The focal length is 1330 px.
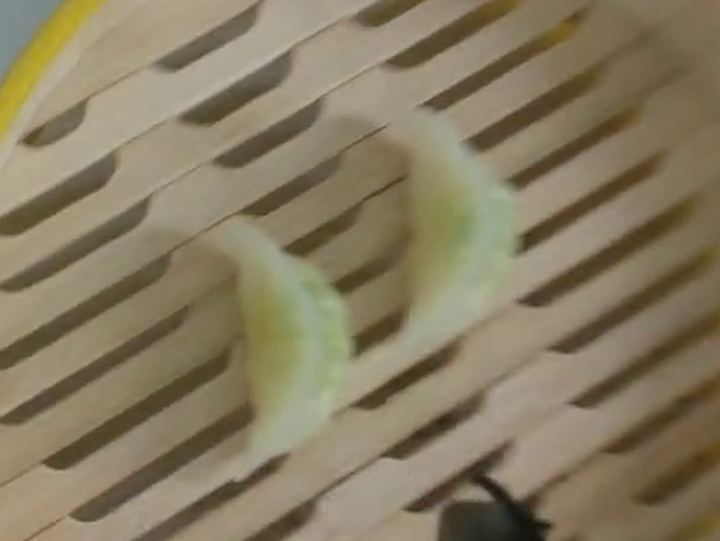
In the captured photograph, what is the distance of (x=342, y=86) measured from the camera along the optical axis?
333mm

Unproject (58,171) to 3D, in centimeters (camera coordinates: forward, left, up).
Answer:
(31.3, 7.2, 2.4)

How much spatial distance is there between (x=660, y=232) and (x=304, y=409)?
10.5 cm

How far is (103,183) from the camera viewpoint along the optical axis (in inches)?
12.49

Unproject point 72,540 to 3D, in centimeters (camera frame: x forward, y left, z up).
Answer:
(30.5, 6.7, -6.3)

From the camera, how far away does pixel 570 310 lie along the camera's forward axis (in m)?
0.341

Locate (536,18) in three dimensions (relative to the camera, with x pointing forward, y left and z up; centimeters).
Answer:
(34.4, -4.4, 6.3)

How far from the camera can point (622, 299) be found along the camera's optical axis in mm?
345

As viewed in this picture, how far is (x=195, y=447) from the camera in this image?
317 mm

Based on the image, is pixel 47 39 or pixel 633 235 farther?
pixel 633 235

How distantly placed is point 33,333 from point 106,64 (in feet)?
0.223

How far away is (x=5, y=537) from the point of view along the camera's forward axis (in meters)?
0.301

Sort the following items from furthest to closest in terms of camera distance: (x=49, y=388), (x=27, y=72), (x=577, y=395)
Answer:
(x=577, y=395)
(x=49, y=388)
(x=27, y=72)

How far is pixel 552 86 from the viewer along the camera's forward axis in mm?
345

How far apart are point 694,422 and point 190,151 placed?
14.3 cm

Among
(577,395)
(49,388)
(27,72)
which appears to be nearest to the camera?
(27,72)

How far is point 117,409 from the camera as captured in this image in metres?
0.314

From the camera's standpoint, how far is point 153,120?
32.0cm

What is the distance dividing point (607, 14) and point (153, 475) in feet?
0.531

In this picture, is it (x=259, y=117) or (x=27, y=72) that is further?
(x=259, y=117)

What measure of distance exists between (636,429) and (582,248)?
0.156 ft

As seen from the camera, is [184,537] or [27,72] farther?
[184,537]

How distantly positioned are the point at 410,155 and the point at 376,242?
23mm
